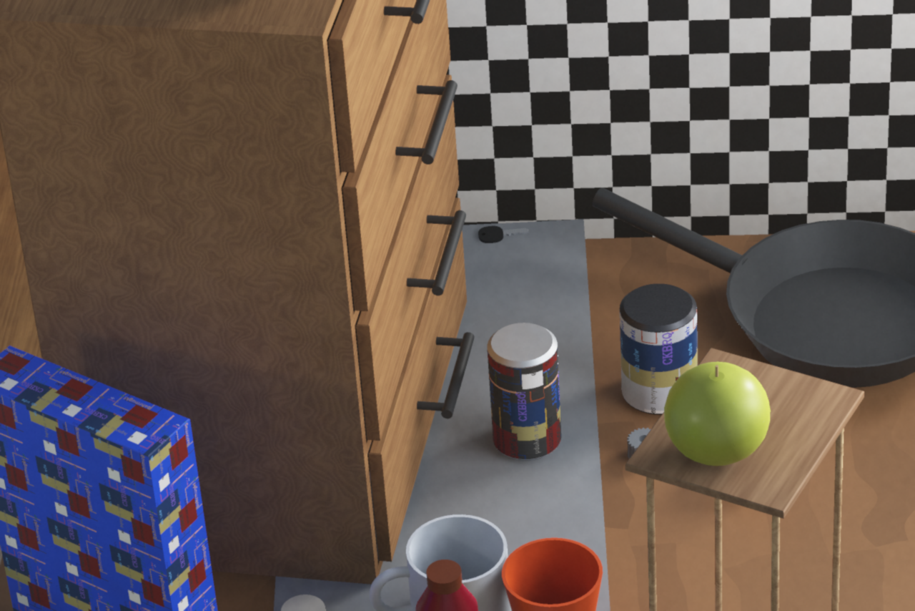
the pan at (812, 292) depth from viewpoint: 3.06 m
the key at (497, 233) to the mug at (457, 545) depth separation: 0.45 m
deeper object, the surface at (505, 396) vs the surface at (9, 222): the surface at (9, 222)
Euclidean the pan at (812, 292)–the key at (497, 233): 0.34 m
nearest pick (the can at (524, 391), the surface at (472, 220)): the can at (524, 391)
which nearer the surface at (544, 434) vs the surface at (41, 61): the surface at (41, 61)
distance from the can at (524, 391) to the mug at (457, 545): 0.18 m
